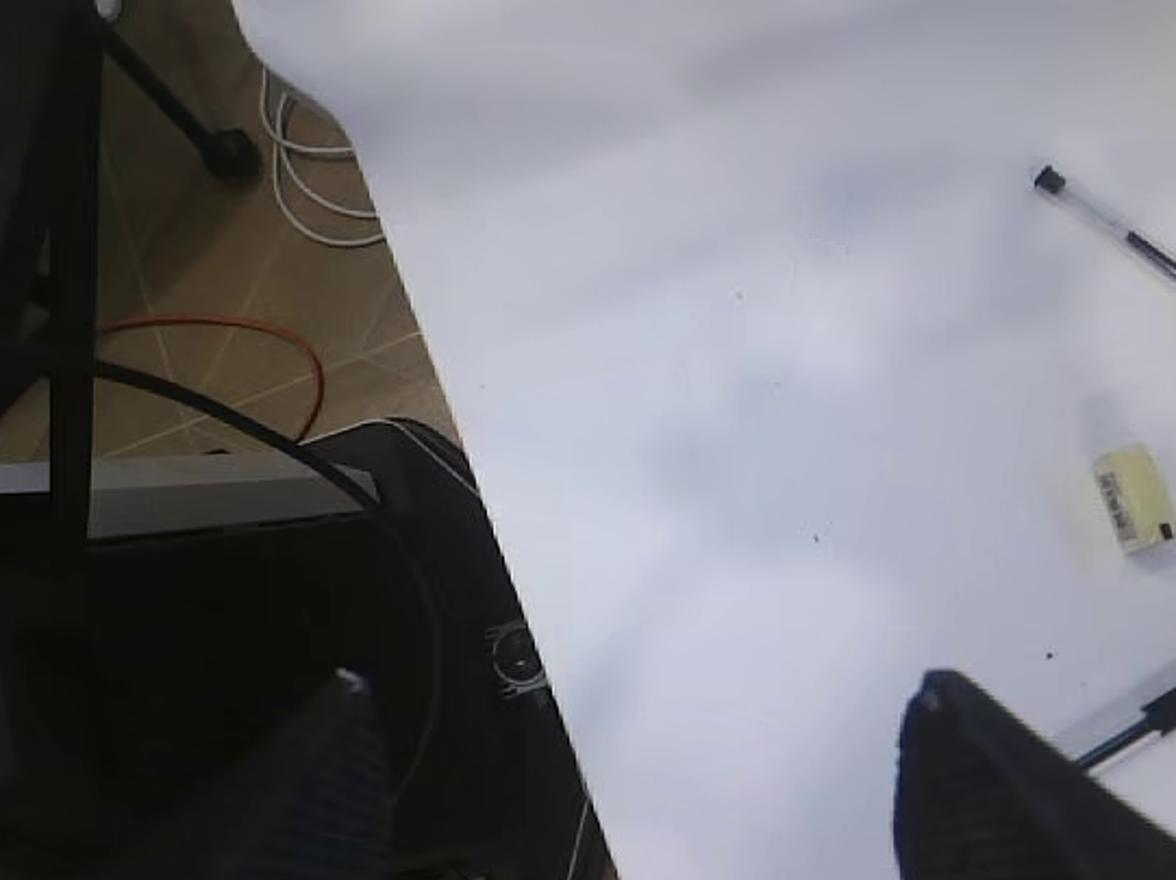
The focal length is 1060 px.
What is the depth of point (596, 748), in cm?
35.8
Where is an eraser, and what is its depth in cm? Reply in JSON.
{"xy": [1137, 498], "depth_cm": 33.8}
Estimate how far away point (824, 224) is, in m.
0.388
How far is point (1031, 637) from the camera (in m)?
0.353
